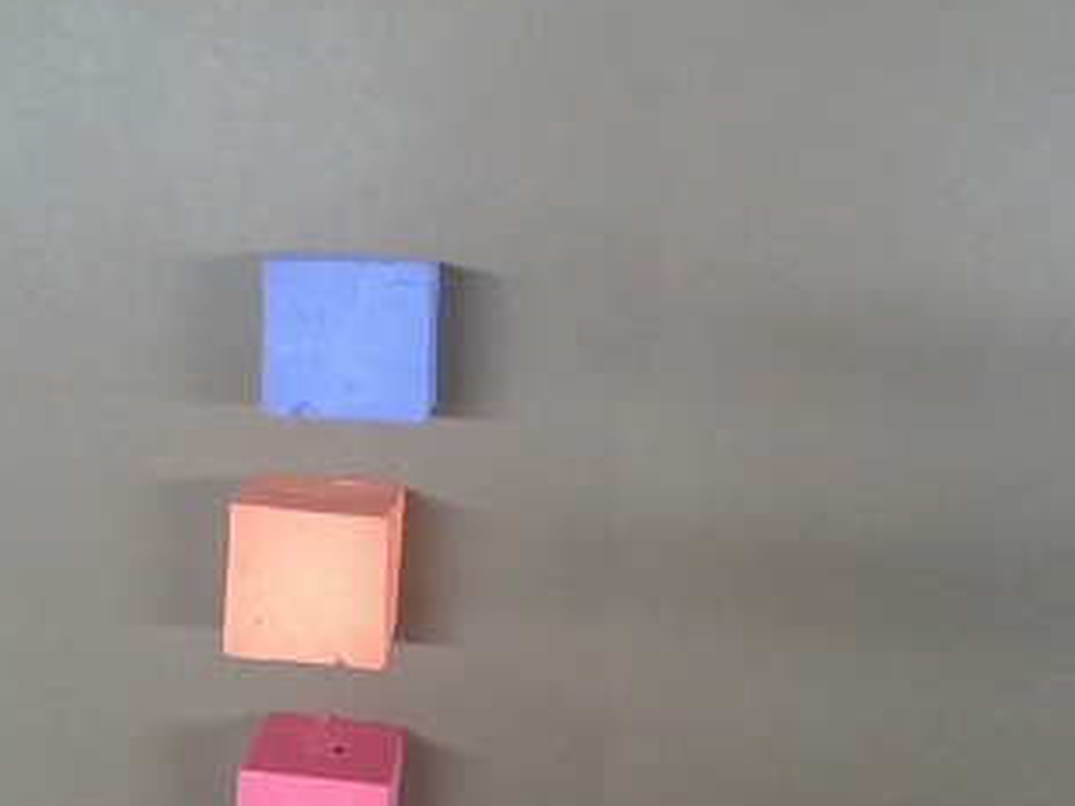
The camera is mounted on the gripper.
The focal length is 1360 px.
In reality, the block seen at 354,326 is 6.4 cm wide.
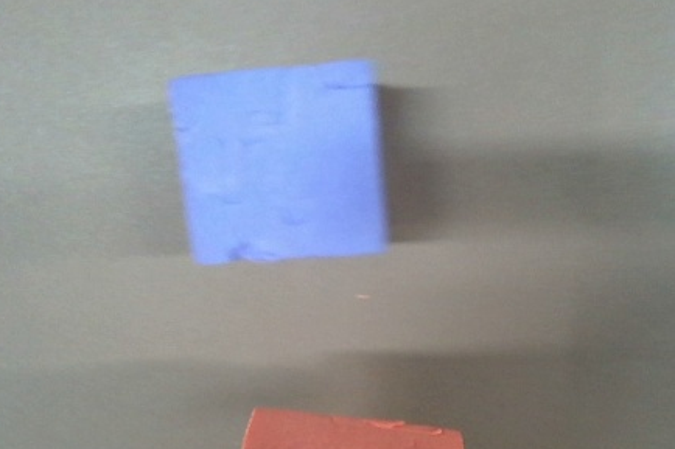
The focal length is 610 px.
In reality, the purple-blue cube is 6.1 cm wide.
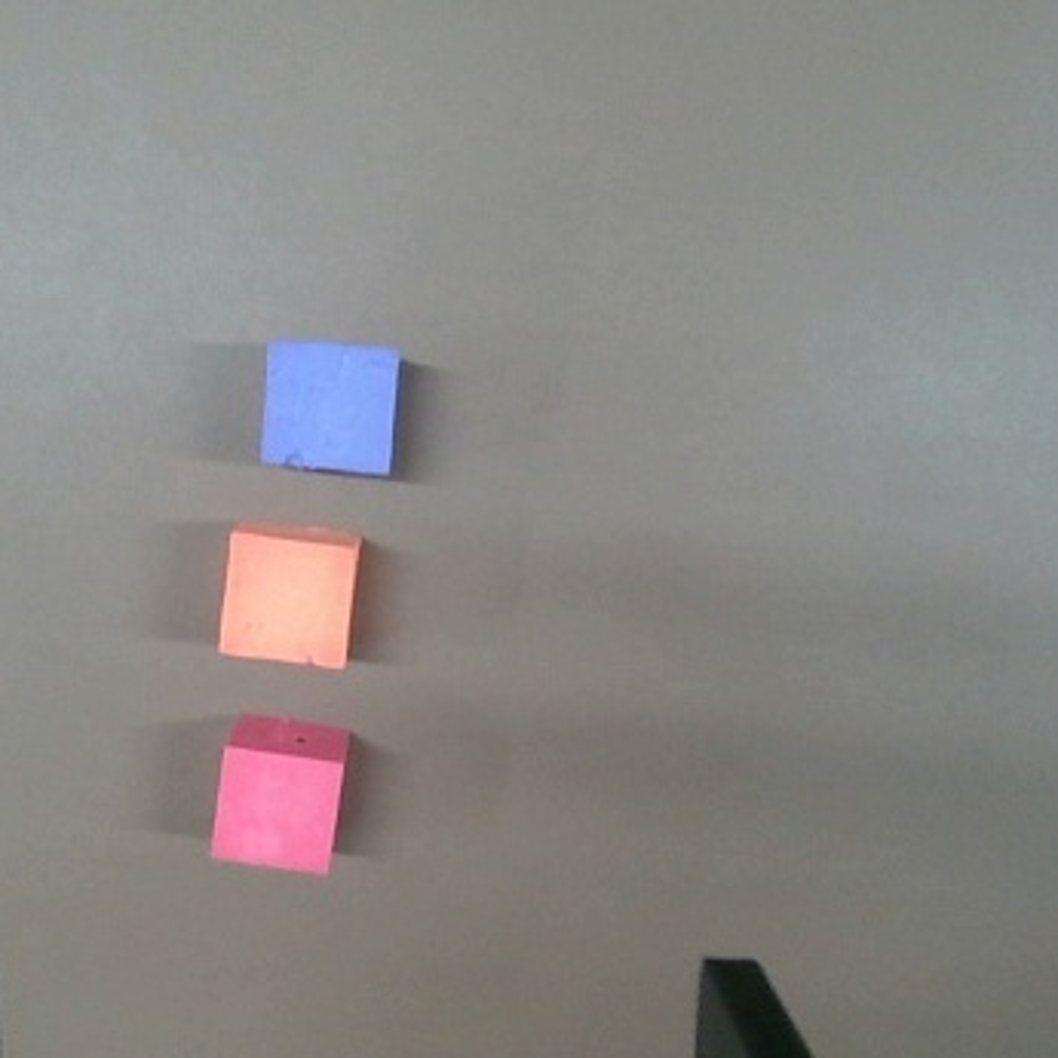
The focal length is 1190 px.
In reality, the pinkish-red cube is 5.8 cm wide.
